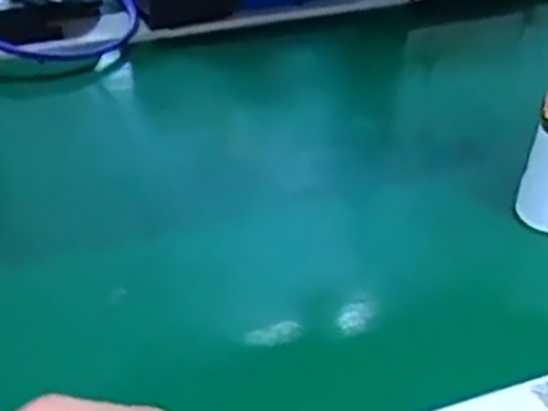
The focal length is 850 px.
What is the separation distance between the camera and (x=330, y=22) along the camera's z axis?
0.717 metres

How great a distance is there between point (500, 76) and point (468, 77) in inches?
1.16

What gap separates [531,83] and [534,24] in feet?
0.171

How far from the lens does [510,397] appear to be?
0.397 meters

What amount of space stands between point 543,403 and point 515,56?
44.8cm

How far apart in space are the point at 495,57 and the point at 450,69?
0.044 metres

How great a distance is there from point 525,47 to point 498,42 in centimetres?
2.6

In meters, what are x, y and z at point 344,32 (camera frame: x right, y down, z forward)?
(0.059, -0.145, 0.722)

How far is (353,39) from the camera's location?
0.722m

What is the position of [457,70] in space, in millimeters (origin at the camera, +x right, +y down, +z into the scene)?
(163, -119, 763)

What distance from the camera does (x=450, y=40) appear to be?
758 mm

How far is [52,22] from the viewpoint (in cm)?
66.9

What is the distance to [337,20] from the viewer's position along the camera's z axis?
2.356 feet

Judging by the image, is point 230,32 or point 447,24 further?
point 447,24

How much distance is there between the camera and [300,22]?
705 mm

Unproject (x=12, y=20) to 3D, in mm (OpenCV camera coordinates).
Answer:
(-200, -141, 659)

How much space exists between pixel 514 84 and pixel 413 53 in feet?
0.328

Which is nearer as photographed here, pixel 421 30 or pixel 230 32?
pixel 230 32

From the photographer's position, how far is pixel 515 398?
0.397 meters

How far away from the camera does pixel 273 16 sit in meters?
0.701
